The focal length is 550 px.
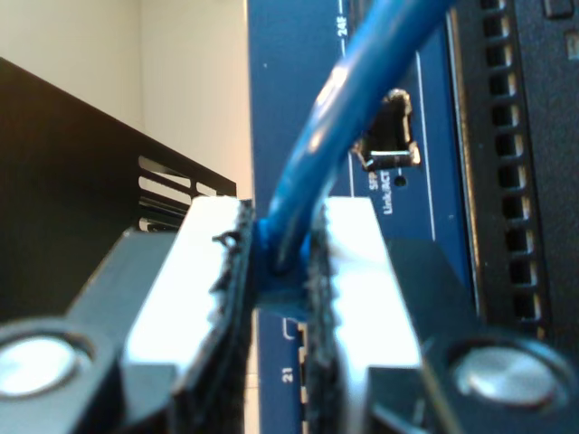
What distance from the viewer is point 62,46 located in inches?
103.29

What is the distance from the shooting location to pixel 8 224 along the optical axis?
26.1 cm

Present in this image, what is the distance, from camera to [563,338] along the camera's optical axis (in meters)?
0.093

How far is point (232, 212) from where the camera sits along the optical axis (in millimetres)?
99

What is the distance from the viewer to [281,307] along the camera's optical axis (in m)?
0.105

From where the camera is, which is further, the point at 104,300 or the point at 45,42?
the point at 45,42

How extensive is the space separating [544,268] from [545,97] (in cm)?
3.1

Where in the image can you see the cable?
(344, 117)

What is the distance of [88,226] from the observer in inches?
12.76

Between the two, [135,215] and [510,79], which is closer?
[510,79]

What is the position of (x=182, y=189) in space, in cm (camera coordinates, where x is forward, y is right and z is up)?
(47.4, -9.8, 2.2)

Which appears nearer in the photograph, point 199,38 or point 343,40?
point 343,40

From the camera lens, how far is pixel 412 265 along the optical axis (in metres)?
0.082

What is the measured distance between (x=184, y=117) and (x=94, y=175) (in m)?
2.875

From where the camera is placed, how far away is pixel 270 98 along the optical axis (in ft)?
0.414

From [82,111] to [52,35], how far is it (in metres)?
2.543

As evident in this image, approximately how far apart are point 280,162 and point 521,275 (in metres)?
0.055

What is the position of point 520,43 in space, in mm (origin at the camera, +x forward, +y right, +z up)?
(103, 42, 32)
